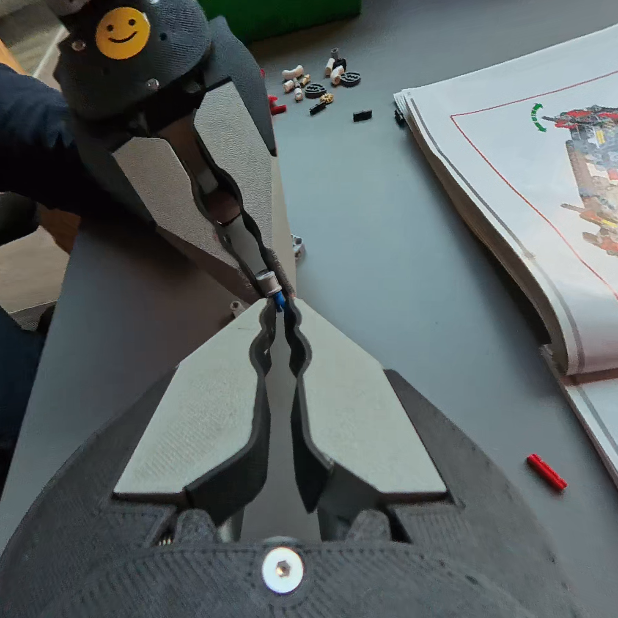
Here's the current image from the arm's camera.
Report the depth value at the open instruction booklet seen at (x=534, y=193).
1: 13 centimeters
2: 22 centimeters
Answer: 2: 22 centimeters
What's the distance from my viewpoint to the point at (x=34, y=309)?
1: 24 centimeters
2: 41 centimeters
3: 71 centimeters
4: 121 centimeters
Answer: 4: 121 centimeters
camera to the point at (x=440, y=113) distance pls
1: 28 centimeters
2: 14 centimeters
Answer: 1: 28 centimeters
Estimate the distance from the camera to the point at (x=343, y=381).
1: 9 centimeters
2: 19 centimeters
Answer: 1: 9 centimeters
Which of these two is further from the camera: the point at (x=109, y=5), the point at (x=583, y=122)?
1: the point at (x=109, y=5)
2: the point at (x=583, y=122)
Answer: 2: the point at (x=583, y=122)
